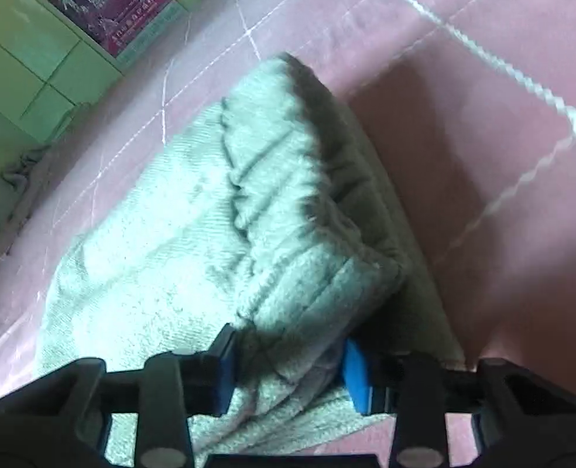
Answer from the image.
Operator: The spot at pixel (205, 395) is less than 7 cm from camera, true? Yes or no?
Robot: No.
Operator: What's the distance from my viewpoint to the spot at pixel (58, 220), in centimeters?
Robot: 73.6 cm.
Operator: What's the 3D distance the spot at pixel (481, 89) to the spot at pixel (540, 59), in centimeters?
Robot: 3.5 cm.
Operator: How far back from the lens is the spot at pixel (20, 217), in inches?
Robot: 46.1 in.
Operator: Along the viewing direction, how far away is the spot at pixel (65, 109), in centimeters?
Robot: 197.5 cm.
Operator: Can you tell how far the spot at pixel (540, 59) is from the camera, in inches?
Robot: 6.9 in.
